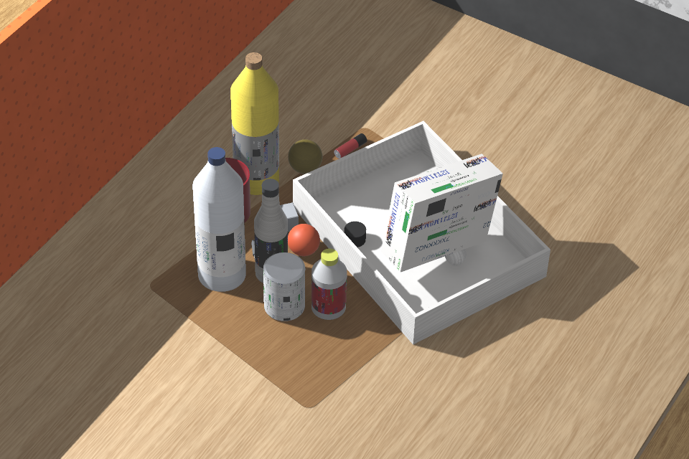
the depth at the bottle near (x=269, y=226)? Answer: Its depth is about 3.15 metres.
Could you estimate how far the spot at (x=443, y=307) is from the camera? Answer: 3.15 metres or so.
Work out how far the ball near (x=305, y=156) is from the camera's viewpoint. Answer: The camera is 3.41 metres from the ball near (x=305, y=156).
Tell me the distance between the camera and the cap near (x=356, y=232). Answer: 3.31 metres, roughly.
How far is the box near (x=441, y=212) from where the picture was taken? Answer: Roughly 3.16 metres.
